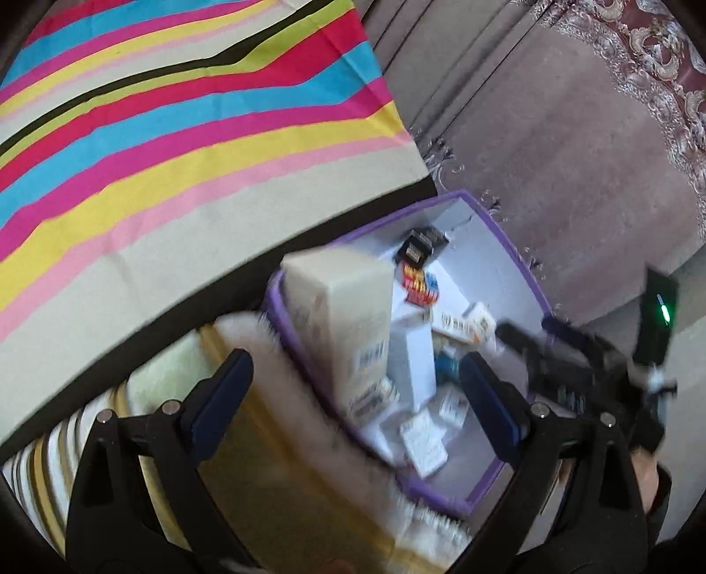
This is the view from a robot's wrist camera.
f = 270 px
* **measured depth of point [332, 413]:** 147 millimeters
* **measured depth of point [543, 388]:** 129 millimeters
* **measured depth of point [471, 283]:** 398 millimeters
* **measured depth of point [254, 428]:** 105 millimeters
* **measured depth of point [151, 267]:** 140 millimeters
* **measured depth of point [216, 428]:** 72 millimeters
